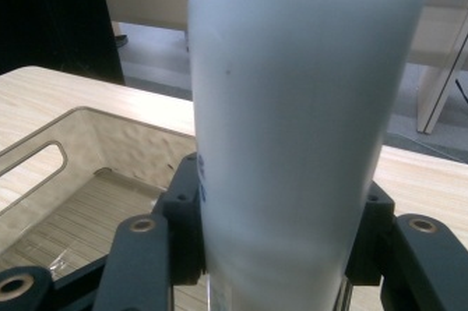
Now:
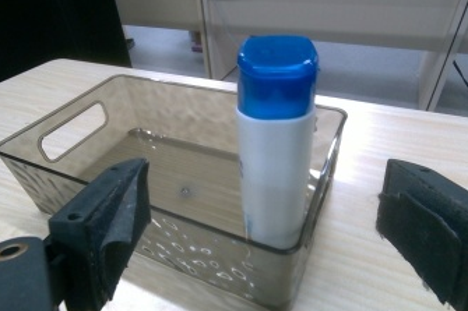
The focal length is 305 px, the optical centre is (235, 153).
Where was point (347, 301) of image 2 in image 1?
out of view
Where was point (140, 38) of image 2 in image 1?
[134, 35]
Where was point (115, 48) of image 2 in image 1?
[103, 47]
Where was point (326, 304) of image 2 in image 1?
out of view
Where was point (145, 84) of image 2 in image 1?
[114, 121]
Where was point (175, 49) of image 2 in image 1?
[170, 48]
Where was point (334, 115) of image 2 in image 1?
hidden
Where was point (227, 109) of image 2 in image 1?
hidden
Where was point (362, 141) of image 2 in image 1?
hidden
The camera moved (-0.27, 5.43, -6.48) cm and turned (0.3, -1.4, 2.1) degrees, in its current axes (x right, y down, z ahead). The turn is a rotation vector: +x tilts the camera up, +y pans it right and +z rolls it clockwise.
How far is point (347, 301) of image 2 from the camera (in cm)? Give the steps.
Match in image 1: out of view, so can't triangulate
Depth by eye ≈ 20.9 cm
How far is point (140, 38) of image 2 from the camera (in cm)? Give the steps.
Match in image 1: (134, 35)
Lens distortion: small
With the camera's turn undone = (134, 35) rotated by (-0.3, 1.4, -2.1) degrees = (138, 41)
Disparity in y = 41 - 38 = 3 px, too small to triangulate
Depth by eye ≈ 264.7 cm
